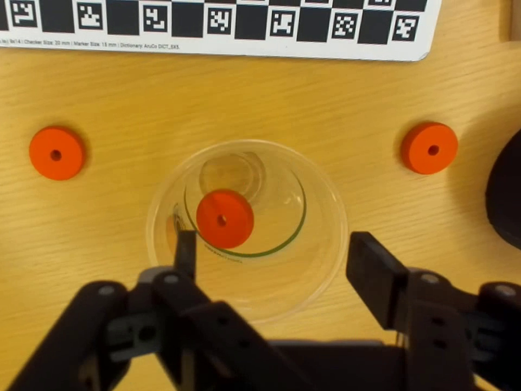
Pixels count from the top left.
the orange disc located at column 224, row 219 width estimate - 38 mm.
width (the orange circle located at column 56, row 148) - 37 mm.
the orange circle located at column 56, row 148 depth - 268 mm.
